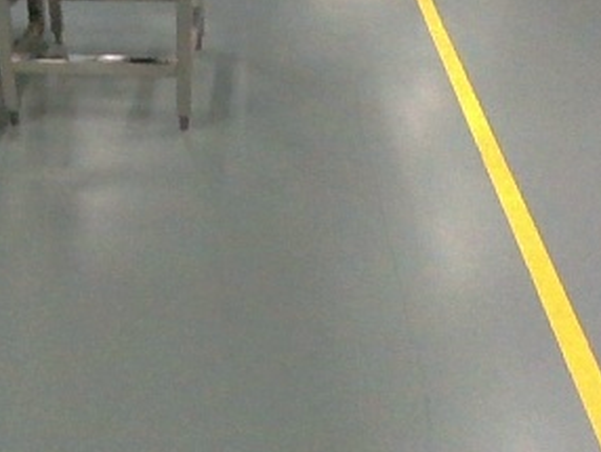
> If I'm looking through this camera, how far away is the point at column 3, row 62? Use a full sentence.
The camera is separated from the point at column 3, row 62 by 2.11 m.
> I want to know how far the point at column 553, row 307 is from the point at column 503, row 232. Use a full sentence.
A string stretched from the point at column 553, row 307 to the point at column 503, row 232 would measure 0.26 m.
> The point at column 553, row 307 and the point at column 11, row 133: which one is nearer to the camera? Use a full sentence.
Comparing the point at column 553, row 307 and the point at column 11, row 133, the smaller distance from the camera belongs to the point at column 553, row 307.
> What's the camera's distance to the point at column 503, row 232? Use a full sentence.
The point at column 503, row 232 lies at roughly 1.95 m from the camera.
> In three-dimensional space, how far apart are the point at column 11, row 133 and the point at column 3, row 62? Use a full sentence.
The actual distance between the point at column 11, row 133 and the point at column 3, row 62 is close to 0.19 m.
